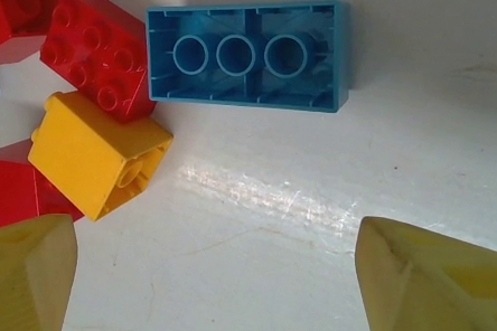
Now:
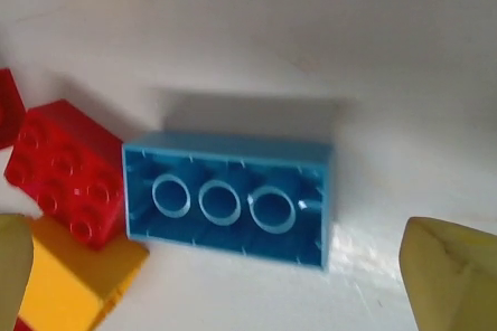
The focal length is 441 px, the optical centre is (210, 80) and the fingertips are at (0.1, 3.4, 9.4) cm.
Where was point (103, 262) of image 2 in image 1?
[129, 133]
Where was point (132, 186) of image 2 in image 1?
[154, 49]
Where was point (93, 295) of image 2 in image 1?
[117, 154]
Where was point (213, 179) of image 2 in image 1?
[230, 35]
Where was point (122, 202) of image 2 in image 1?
[146, 71]
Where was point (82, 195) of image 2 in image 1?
[109, 67]
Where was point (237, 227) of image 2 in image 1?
[253, 80]
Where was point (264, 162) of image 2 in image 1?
[278, 6]
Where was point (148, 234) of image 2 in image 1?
[169, 96]
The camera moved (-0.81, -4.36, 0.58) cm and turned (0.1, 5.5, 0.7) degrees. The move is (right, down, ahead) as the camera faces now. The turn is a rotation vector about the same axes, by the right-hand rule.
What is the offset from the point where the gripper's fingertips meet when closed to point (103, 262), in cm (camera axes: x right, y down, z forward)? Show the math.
In image 1: (129, 133)
Lens distortion: small
With the camera's turn undone = (129, 133) rotated by (-0.1, -5.5, -0.7) degrees = (85, 136)
Shift in y = 136 − 262 = -126 px
Pixels from centre = 136 − 80 = 56 px
Depth = (focal length × move down − pixels from centre × move ahead) / shift = (441 × (-4.36) − 56 × 0.58) / (-126) = (-1922.76 − 32.48) / (-126) = -1955.24 / (-126) = 15.5 cm
Right of the camera = (x − centre x) × depth / focal length = (103 − 210) × 15.5 / 441 = -3.8 cm
Down from the camera = (y − centre y) × depth / focal length = (262 − 80) × 15.5 / 441 = 6.4 cm
Offset = (right, down, depth) − fingertips = (-3.8, 6.4, 15.5) − (0.1, 3.4, 9.4) = (-3.9, 3.0, 6.1) cm
Is that point where the fingertips would close? no
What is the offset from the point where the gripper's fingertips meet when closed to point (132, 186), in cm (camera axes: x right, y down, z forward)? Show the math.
In image 1: (154, 49)
Lens distortion: small
With the camera's turn undone = (154, 49) rotated by (-0.1, -5.5, -0.7) degrees = (110, 50)
Shift in y = 50 − 186 = -136 px
Pixels from centre = 50 − 80 = -30 px
Depth = (focal length × move down − pixels from centre × move ahead) / shift = (441 × (-4.36) − (-30) × 0.58) / (-136) = (-1922.76 − (-17.4)) / (-136) = -1905.36 / (-136) = 14.0 cm
Right of the camera = (x − centre x) × depth / focal length = (132 − 210) × 14.0 / 441 = -2.5 cm
Down from the camera = (y − centre y) × depth / focal length = (186 − 80) × 14.0 / 441 = 3.4 cm
Offset = (right, down, depth) − fingertips = (-2.5, 3.4, 14.0) − (0.1, 3.4, 9.4) = (-2.6, 0.0, 4.6) cm
Is that point where the fingertips would close? no
